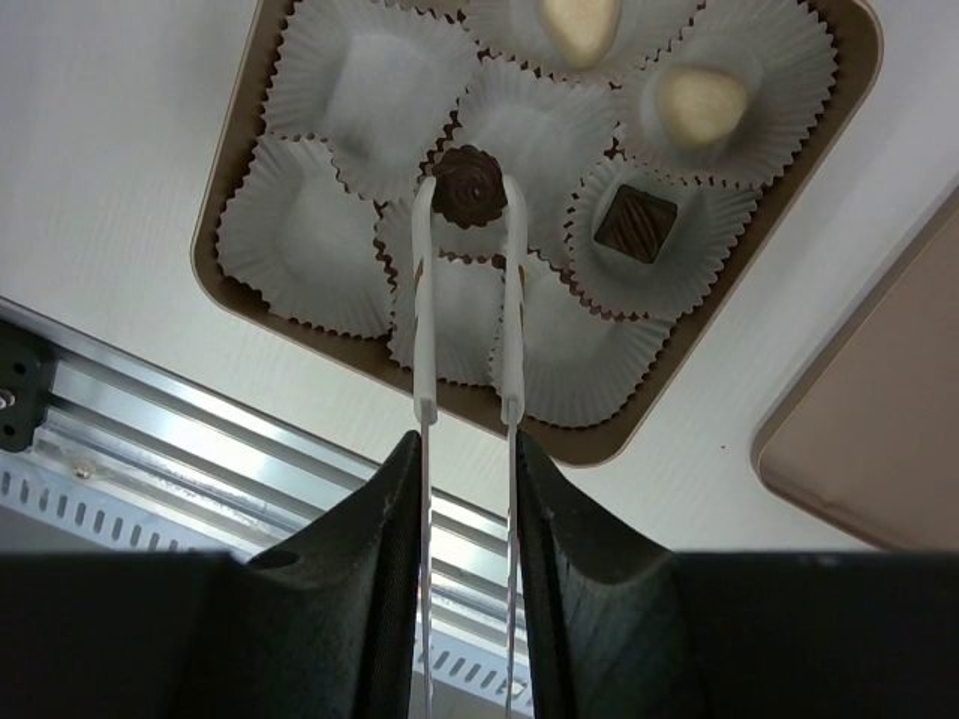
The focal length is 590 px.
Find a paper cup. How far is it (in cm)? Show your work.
Position in the image: (294, 238)
Edges: (298, 322), (316, 141)
Apparent size = √((316 - 298)² + (322 - 141)²) = 182 px
True size ≈ 7.2 cm
Depth = focal length · true size / apparent size = 590 · 7.2 / 182 = 23.3 cm
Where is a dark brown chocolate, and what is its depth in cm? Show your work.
Position in the image: (471, 195)
Edges: (467, 145), (470, 225)
Apparent size = √((470 - 467)² + (225 - 145)²) = 80 px
True size ≈ 2.7 cm
Depth = focal length · true size / apparent size = 590 · 2.7 / 80 = 19.9 cm
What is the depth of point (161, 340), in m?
0.292
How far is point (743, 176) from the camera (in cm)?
21.6
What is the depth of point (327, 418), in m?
0.303
